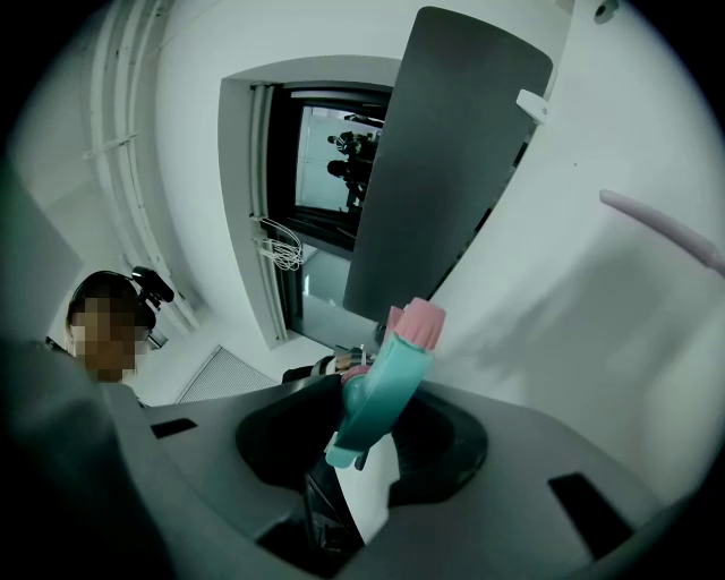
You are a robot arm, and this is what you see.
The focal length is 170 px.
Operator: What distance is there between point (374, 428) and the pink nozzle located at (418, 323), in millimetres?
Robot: 54 millimetres
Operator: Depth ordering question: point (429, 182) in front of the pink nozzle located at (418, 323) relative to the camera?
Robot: no
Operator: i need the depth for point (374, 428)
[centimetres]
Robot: 6.8 centimetres
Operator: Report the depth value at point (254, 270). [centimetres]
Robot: 106.3 centimetres
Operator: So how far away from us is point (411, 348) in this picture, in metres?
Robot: 0.061 metres
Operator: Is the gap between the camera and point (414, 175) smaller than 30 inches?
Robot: yes
